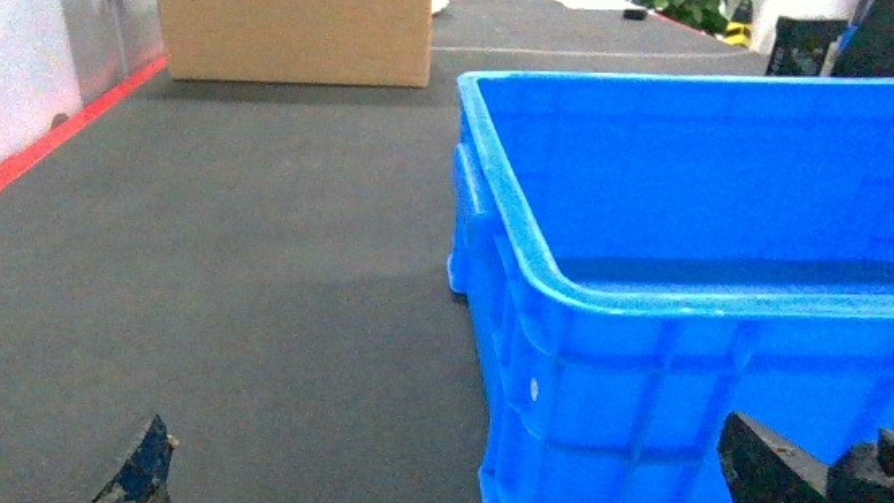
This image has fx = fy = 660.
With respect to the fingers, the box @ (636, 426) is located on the right.
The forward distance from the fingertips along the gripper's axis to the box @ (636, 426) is one hundred twenty-two millimetres.
